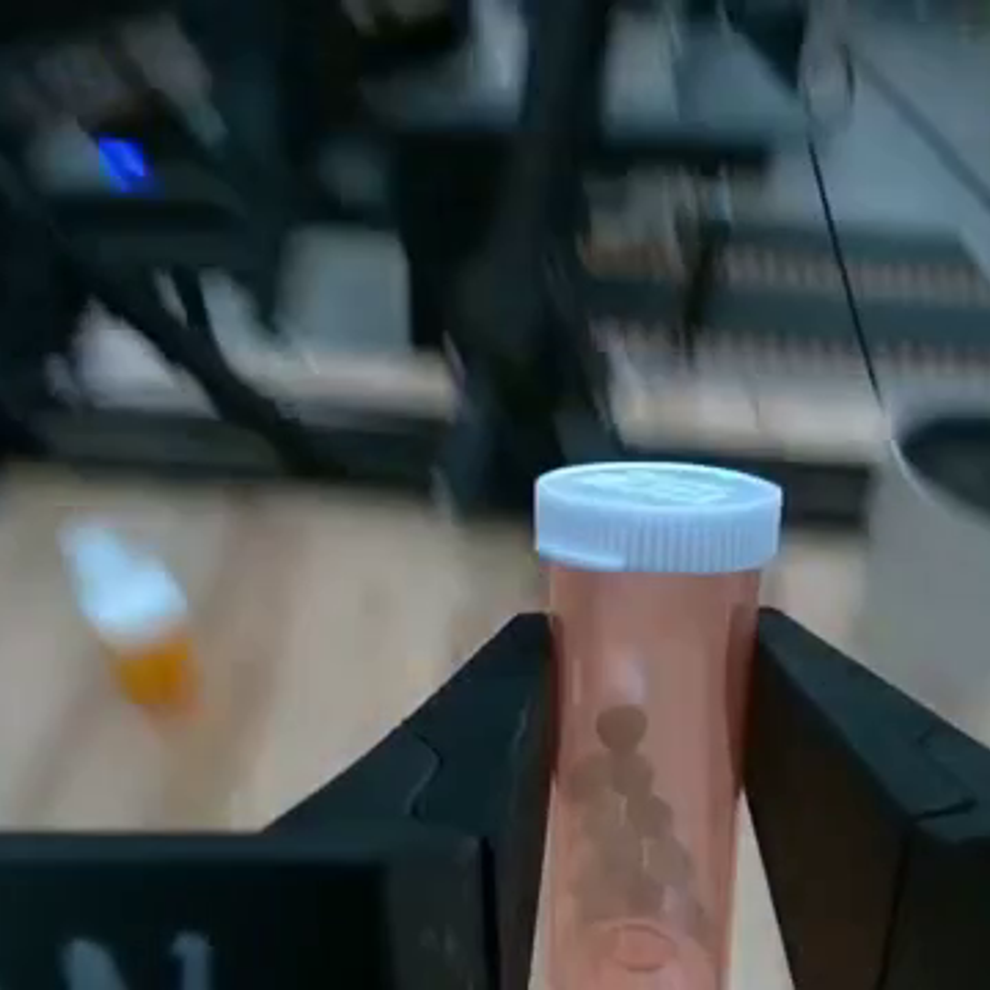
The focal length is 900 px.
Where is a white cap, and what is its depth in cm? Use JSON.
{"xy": [628, 518], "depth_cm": 9.1}
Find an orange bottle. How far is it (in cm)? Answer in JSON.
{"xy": [133, 603], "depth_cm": 44.6}
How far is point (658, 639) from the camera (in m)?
0.092
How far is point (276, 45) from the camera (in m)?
0.191
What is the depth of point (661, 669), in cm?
9.3
